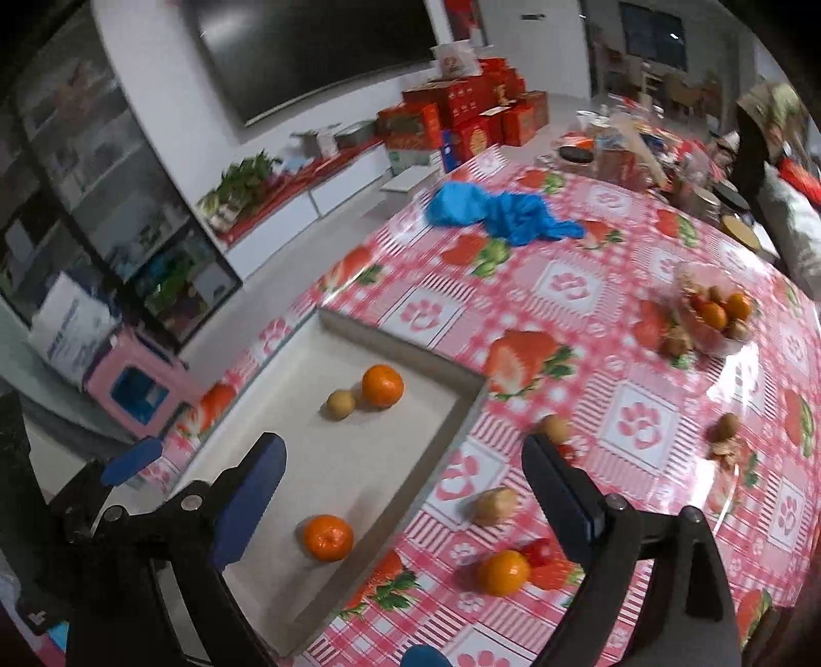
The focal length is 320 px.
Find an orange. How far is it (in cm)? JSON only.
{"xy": [383, 388], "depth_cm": 26.8}
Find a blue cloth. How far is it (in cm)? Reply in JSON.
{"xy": [517, 218], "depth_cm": 38.4}
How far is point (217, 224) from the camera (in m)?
1.279
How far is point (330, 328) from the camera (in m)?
0.356
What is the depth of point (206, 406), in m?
0.308
